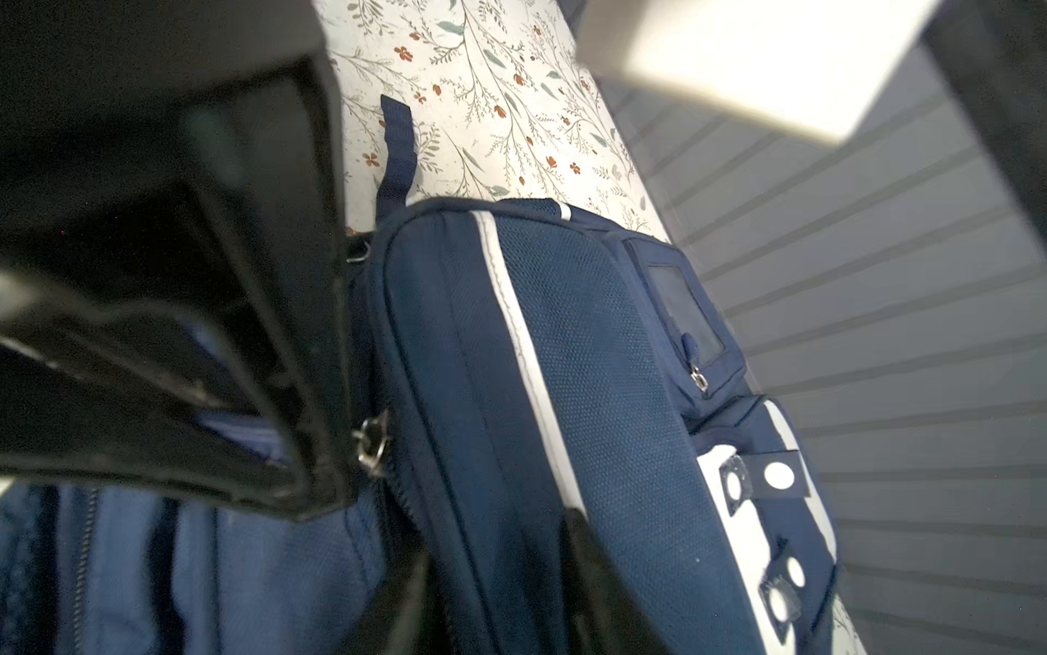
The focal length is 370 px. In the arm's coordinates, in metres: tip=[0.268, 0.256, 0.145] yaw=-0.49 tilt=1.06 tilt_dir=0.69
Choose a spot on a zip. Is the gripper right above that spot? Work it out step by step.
Zip: pixel (78, 583)
Going straight down, the gripper lands at: (502, 528)
Gap right in the image ≈ -0.088 m
Gap up in the image ≈ -0.013 m
Image right, in the arm's axes = (cos(yaw), sin(yaw)) = (cos(-0.49), sin(-0.49)) = (0.882, -0.471)
Image up, in the arm's axes = (-sin(yaw), cos(yaw)) = (0.471, 0.882)
Move = gap right × image right + gap up × image up = -0.088 × (0.882, -0.471) + (-0.013) × (0.471, 0.882) = (-0.084, 0.030) m
New position = tip + move = (0.268, 0.256) + (-0.084, 0.030) = (0.184, 0.286) m
Length of the move = √((-0.084)² + 0.030²) = 0.089 m
Lined up (within 0.02 m)? 0.089 ≥ 0.02, so no
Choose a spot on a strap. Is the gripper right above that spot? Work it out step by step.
Strap: pixel (401, 162)
Going straight down, the gripper lands at: (502, 528)
Gap right in the image ≈ -0.011 m
Gap up in the image ≈ 0.232 m
Image right, in the arm's axes = (cos(yaw), sin(yaw)) = (cos(-0.49), sin(-0.49)) = (0.882, -0.471)
Image up, in the arm's axes = (-sin(yaw), cos(yaw)) = (0.471, 0.882)
Move = gap right × image right + gap up × image up = -0.011 × (0.882, -0.471) + 0.232 × (0.471, 0.882) = (0.100, 0.210) m
New position = tip + move = (0.268, 0.256) + (0.100, 0.210) = (0.368, 0.466) m
Length of the move = √(0.100² + 0.210²) = 0.233 m
Lined up (within 0.02 m)? 0.233 ≥ 0.02, so no
